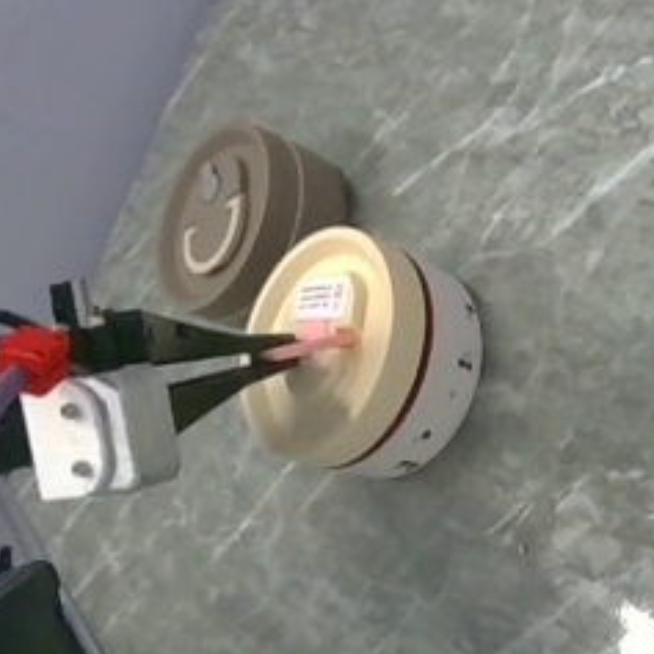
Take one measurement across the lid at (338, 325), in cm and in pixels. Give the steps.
Physical size ≈ 11.1 cm
Opposite edges: (307, 462), (360, 234)
Size in pixels = √((360 − 307)² + (462 − 234)²) = 234 px
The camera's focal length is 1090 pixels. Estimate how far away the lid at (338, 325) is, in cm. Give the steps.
Depth = focal length × physical size ÷ size in pixels = 1090 × 11.1 ÷ 234 = 51.7 cm
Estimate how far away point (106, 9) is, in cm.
80.6
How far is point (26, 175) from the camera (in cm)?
83.5
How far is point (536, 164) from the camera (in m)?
0.533
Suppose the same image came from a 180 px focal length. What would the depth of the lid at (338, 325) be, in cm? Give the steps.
Depth = focal length × physical size ÷ size in pixels = 180 × 11.1 ÷ 234 = 8.5 cm
